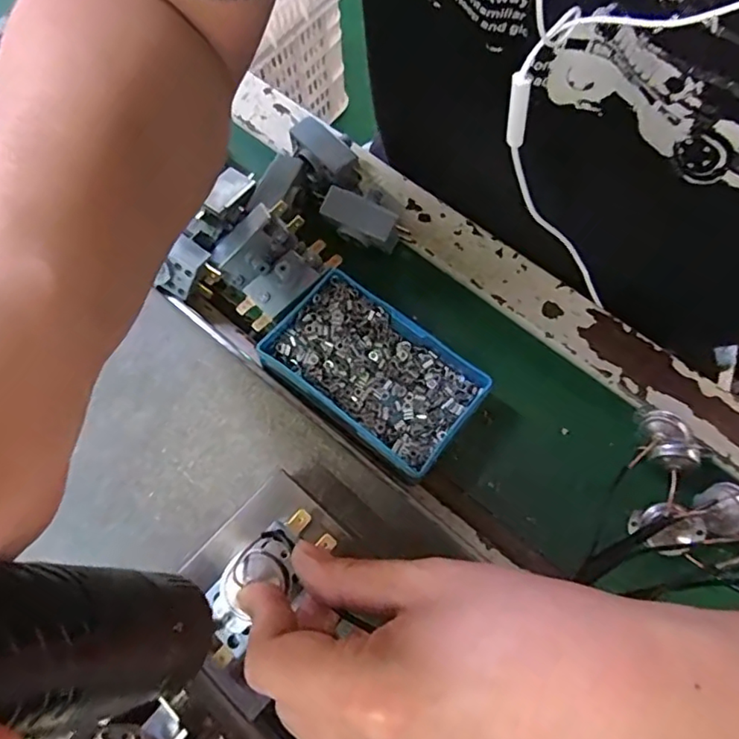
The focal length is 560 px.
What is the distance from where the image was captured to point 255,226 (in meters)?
0.33

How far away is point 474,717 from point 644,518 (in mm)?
187

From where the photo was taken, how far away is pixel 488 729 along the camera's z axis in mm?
146

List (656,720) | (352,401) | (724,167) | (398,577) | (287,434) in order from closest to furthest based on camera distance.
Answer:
(656,720)
(398,577)
(724,167)
(287,434)
(352,401)

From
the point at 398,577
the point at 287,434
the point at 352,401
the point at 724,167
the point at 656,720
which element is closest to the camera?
the point at 656,720

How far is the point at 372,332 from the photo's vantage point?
0.33 meters

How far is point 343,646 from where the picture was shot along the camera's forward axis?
6.60 inches

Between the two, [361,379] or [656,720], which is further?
[361,379]

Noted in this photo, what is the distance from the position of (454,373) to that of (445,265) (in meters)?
0.07

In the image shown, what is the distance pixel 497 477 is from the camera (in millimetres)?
314

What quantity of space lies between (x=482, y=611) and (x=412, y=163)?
0.924 feet

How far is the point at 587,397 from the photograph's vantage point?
1.061 feet

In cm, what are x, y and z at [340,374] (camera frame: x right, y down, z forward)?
(-1.7, 0.3, 32.4)

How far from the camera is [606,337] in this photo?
0.33 m

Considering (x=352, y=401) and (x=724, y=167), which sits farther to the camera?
(x=352, y=401)

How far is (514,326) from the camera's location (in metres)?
0.34

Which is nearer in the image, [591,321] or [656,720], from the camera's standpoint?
[656,720]

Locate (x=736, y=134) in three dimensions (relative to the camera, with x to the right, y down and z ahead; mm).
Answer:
(143, -92, 220)

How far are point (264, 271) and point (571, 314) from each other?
184mm

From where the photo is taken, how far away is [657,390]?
0.32 metres

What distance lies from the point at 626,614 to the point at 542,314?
210mm

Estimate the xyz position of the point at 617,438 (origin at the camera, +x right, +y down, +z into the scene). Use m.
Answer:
(0.138, 0.038, 0.314)

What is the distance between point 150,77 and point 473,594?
0.21 metres
